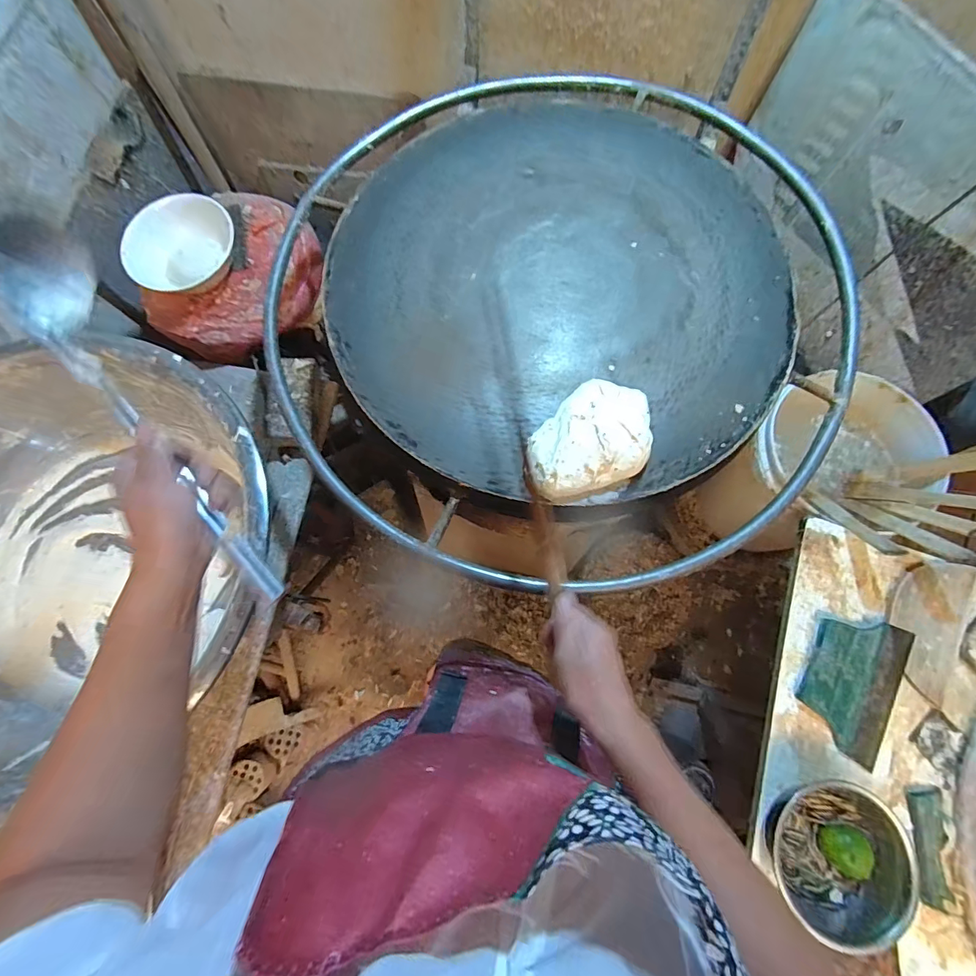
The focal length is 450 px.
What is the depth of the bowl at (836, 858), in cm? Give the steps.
Edge pixels: (845, 781), (845, 954)
Real size ≈ 21.3 cm
Size in the image = 954 − 781 = 173 px
Distance from the camera = focal length × real size / size in the image = 450 × 21.3 / 173 = 55.4 cm
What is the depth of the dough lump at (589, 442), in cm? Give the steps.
Edge pixels: (527, 442), (653, 441)
Real size ≈ 14.9 cm
Size in the image = √((653 − 527)² + (442 − 441)²) = 126 px
Distance from the camera = focal length × real size / size in the image = 450 × 14.9 / 126 = 53.2 cm
